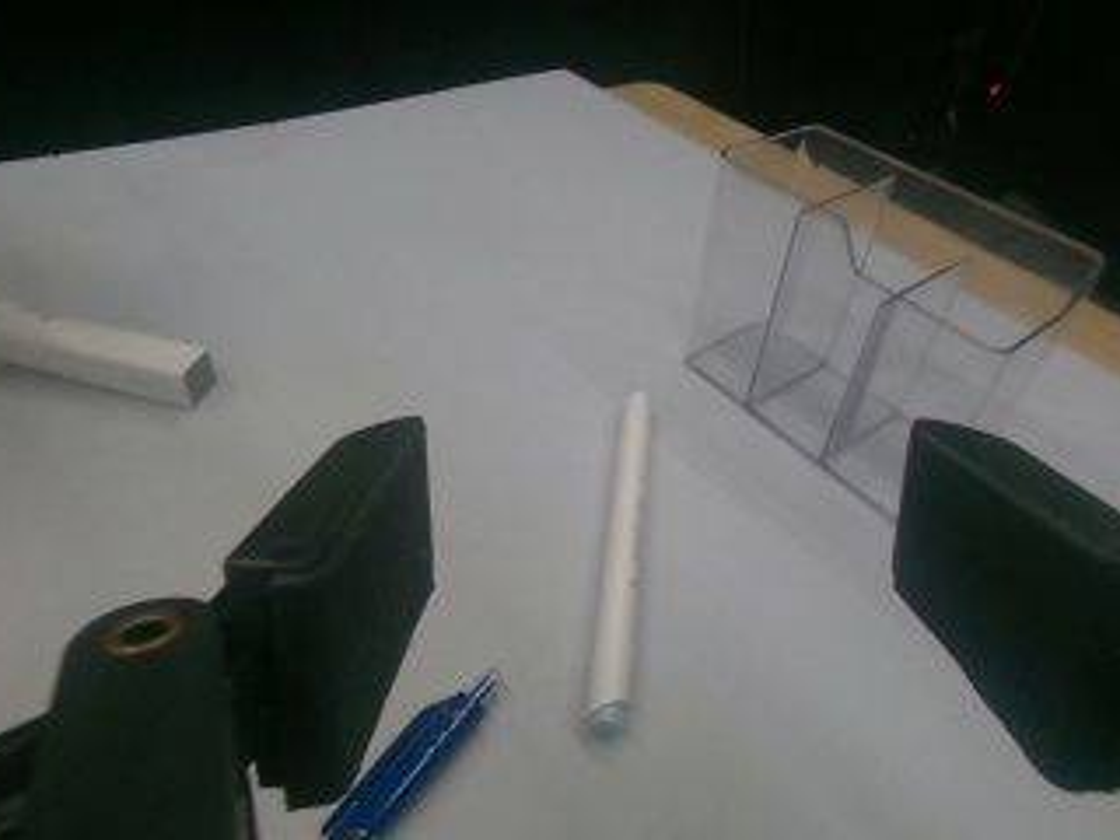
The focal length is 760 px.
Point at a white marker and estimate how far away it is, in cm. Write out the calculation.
Position in the image: (145, 365)
Endpoints: (88, 383), (102, 326)
Apparent span = √((102 − 88)² + (383 − 326)²) = 59 px
True span ≈ 2.4 cm
Distance from the camera = focal length × true span / apparent span = 760 × 2.4 / 59 = 30.9 cm
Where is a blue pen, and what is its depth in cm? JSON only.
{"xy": [439, 729], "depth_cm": 21.4}
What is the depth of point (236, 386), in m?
0.32
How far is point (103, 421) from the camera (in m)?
0.30
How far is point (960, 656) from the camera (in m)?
0.09
